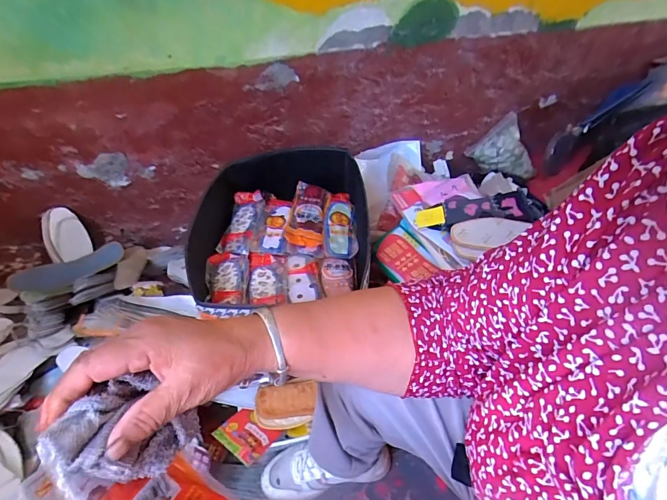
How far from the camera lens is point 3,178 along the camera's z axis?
2.942 ft

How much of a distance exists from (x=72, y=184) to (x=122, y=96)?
26.5cm

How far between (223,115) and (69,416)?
2.990ft

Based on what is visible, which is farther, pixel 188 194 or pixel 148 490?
pixel 188 194

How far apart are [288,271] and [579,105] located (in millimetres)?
1380

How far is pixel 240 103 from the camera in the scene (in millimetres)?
1002

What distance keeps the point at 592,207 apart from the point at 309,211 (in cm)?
71.4

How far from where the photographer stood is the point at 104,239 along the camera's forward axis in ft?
3.587

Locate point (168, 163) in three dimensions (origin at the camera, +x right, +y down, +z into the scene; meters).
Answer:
(-0.447, -0.235, 1.027)

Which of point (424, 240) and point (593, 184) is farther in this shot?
point (424, 240)

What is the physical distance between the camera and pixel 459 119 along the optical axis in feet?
4.227

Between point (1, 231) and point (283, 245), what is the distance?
0.760 m

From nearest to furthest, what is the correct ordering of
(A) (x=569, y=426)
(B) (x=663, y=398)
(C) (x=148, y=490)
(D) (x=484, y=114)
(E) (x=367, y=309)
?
(B) (x=663, y=398)
(A) (x=569, y=426)
(C) (x=148, y=490)
(E) (x=367, y=309)
(D) (x=484, y=114)

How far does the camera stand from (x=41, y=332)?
759 mm

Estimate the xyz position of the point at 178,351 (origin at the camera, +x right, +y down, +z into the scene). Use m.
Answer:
(-0.102, 0.067, 0.249)

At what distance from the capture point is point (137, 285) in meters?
0.882

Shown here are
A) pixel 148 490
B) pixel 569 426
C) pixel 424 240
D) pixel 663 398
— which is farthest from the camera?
pixel 424 240

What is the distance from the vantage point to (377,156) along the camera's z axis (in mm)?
1188

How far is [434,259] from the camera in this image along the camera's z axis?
2.352 ft

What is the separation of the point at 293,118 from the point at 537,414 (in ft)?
3.272

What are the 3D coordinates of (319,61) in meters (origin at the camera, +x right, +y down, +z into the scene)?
(-0.037, -0.502, 1.010)

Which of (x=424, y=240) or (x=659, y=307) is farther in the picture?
(x=424, y=240)

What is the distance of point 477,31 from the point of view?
3.488 feet
